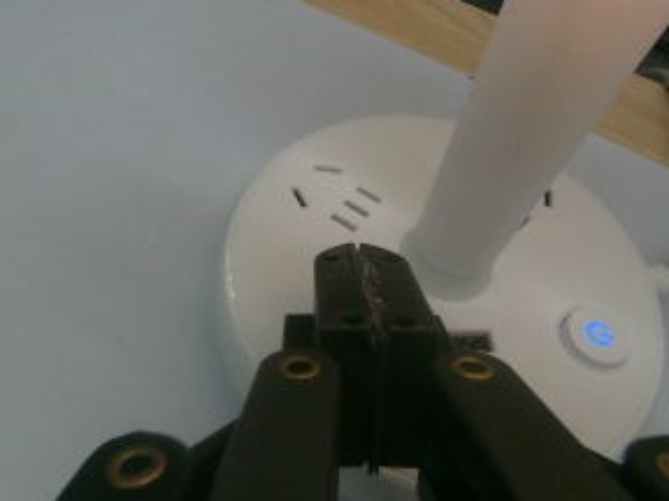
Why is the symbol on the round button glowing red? The symbol on the button is actually glowing blue, not red.
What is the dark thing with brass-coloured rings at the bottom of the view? It is the gripper, with its two jaws closed together.
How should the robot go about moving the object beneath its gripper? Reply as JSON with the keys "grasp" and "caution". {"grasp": "Close the jaws around the upright post if it fits between them, and move slowly", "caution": "Avoid bumping the round button and keep the object from tipping over"}
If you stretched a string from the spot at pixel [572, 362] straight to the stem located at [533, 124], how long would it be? About 65 millimetres
